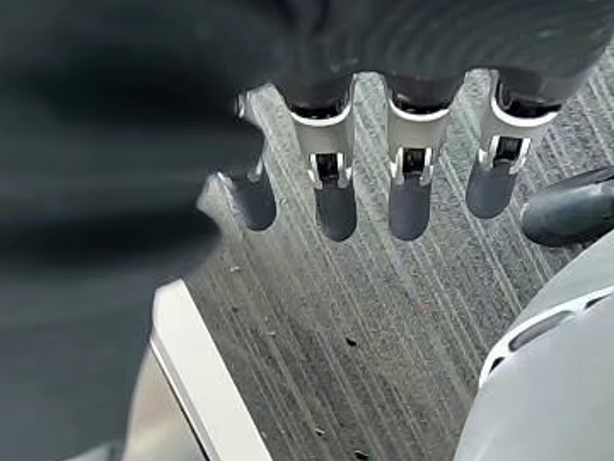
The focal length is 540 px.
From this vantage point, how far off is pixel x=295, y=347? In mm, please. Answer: 763
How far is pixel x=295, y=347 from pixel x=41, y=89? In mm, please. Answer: 734
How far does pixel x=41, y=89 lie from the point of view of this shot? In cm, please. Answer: 5.2
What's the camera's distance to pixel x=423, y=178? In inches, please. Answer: 7.4
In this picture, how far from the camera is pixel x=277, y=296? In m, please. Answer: 0.767
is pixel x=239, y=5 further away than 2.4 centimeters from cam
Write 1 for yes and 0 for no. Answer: 1
